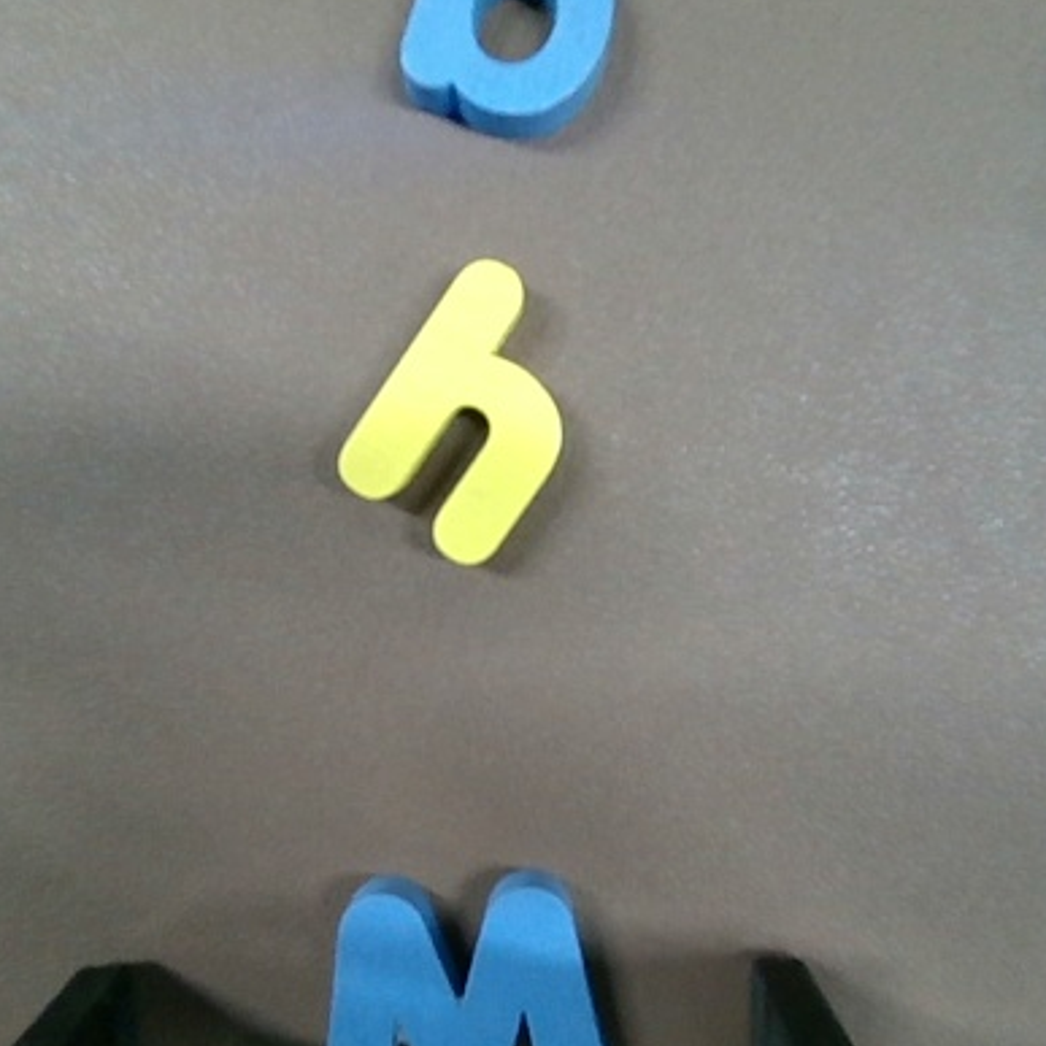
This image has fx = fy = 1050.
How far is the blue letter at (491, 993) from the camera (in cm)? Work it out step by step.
Real span ≈ 3.4 cm
Edges: (334, 1001), (588, 989)
Apparent span = √((588 - 334)² + (1001 - 989)²) = 254 px
Depth = focal length · real span / apparent span = 1050 · 3.4 / 254 = 14.1 cm
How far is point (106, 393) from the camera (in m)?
0.140
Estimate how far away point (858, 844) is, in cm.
14.3
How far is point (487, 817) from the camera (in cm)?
14.4
